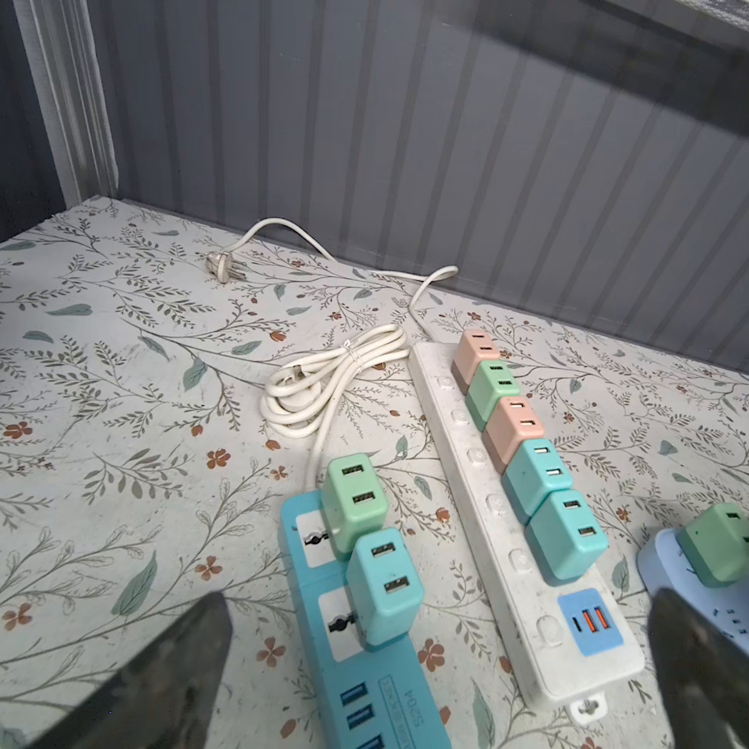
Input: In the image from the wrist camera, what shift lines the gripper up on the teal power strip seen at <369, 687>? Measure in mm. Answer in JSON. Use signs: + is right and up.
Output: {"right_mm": -33, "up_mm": -139}
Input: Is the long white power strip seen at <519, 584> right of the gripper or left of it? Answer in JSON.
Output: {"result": "right"}
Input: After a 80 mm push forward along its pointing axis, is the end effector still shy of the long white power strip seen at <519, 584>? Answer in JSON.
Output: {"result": true}
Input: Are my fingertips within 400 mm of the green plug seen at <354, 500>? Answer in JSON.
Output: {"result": true}
